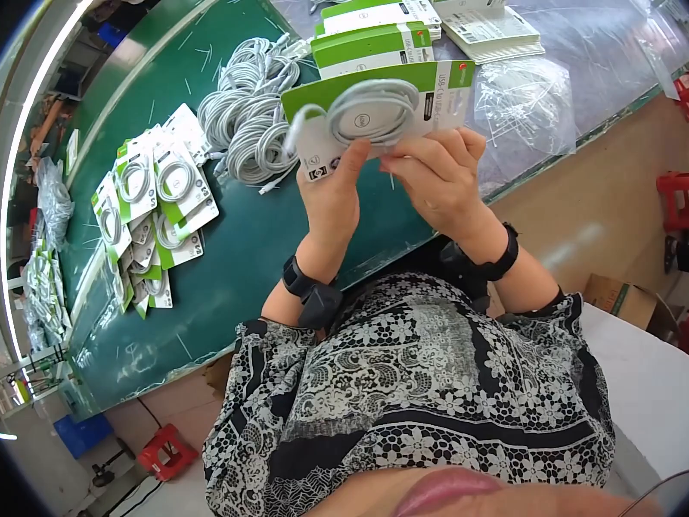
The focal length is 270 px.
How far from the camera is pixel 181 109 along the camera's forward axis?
434mm

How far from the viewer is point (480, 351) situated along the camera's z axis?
219 mm

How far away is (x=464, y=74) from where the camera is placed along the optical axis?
0.185 meters

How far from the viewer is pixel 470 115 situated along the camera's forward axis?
0.339 meters

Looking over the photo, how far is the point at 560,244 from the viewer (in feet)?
6.243

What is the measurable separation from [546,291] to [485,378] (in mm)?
168

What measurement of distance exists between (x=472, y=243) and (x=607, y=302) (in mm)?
1327

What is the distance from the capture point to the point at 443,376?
223mm

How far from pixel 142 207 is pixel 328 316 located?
41.7 centimetres

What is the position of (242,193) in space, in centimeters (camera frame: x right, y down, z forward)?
(-18.5, -11.5, 44.1)

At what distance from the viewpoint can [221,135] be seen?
349 mm

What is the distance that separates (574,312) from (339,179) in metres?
0.341

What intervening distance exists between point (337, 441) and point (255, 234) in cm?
36.0

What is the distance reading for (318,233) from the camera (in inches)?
10.96

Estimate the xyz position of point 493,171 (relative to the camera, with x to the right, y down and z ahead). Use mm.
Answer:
(229, -135, 347)

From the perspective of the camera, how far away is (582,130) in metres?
0.292

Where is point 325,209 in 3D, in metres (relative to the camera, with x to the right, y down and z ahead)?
(-0.019, -0.049, 0.261)

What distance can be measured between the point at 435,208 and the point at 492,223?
89 millimetres
